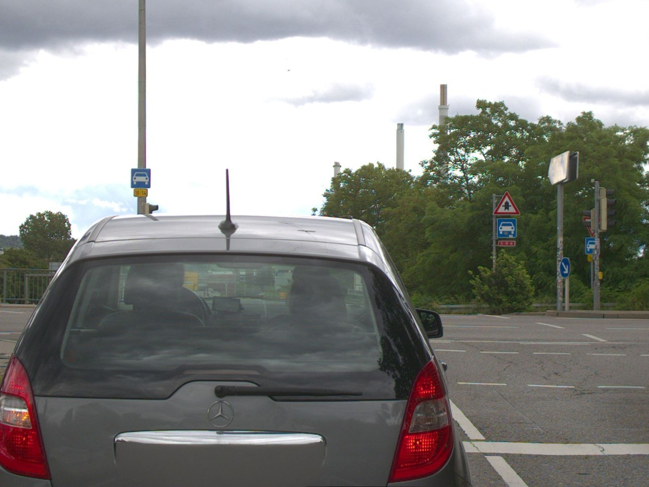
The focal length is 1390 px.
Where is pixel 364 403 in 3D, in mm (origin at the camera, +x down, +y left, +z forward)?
(504, -127, 4420)

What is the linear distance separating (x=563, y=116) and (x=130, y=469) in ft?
185

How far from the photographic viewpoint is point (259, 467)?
14.5 feet

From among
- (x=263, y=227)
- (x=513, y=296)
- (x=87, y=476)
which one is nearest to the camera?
(x=87, y=476)

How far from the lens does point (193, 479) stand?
4478 mm

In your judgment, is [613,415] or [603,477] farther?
[613,415]

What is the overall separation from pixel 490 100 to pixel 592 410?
6291cm

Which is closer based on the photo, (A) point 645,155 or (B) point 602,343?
(B) point 602,343

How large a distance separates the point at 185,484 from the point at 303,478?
38 centimetres

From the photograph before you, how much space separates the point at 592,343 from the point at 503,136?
179 ft

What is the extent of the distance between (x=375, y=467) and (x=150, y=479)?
72cm

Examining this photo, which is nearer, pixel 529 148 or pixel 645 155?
pixel 645 155

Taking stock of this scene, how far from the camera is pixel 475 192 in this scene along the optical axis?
71612 mm

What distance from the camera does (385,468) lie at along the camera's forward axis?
4.42 metres

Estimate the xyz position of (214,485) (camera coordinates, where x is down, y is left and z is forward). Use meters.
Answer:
(0.77, 0.35, 4.45)

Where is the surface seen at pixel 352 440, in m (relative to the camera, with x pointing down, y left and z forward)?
(0.62, -0.09, 4.40)

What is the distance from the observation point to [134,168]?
137 ft

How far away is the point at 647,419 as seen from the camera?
11607 millimetres

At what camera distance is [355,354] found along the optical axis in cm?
450

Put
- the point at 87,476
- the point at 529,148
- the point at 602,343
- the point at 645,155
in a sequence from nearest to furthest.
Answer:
the point at 87,476, the point at 602,343, the point at 645,155, the point at 529,148

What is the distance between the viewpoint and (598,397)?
44.0ft

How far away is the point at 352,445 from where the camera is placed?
4.40 metres

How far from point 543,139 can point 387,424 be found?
68.1 metres
